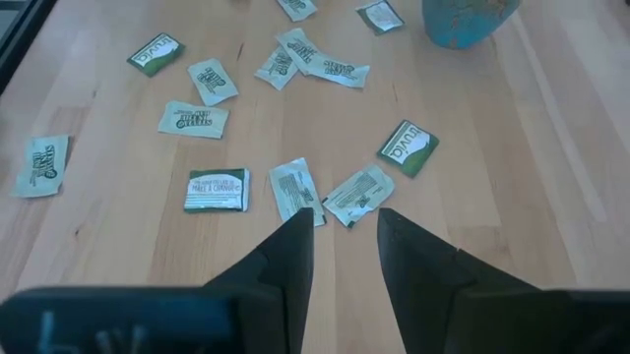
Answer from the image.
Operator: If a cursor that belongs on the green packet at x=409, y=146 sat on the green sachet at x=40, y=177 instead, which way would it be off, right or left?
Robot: left
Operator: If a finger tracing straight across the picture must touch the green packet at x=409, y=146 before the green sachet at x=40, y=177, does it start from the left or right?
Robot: right
